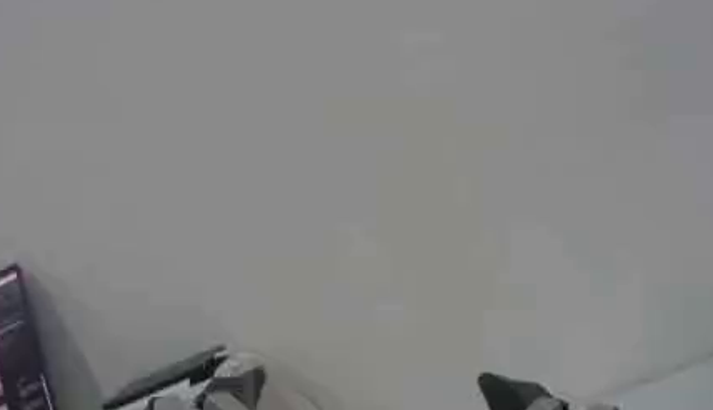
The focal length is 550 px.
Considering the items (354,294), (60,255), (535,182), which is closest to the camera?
(535,182)

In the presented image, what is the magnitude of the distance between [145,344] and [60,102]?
33.0 centimetres

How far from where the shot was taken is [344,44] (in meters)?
0.630

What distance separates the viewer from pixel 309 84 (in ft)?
2.108

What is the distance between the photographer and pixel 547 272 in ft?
2.062

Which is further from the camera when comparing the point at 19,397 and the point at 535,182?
the point at 19,397

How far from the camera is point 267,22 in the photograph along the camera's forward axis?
0.641m

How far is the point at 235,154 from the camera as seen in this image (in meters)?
0.669

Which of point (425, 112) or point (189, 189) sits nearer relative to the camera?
point (425, 112)

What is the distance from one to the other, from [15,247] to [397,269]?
518 millimetres

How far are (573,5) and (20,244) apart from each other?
29.20 inches

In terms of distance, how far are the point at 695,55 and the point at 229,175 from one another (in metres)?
0.524

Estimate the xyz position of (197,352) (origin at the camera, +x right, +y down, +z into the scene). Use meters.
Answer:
(-0.211, 0.196, 0.713)

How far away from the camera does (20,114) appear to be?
70.6 centimetres

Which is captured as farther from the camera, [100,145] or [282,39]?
[100,145]

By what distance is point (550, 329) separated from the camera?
0.637 meters

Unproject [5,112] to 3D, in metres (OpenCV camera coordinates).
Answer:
(-0.455, -0.119, 0.709)

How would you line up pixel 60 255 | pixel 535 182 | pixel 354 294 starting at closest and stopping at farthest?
1. pixel 535 182
2. pixel 354 294
3. pixel 60 255

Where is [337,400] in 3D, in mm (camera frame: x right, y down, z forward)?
(-25, 252, 690)

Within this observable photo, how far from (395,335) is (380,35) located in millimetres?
351

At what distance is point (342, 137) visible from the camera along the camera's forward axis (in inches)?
25.40

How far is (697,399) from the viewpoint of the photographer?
1.816ft

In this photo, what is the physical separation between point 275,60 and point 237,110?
0.244ft
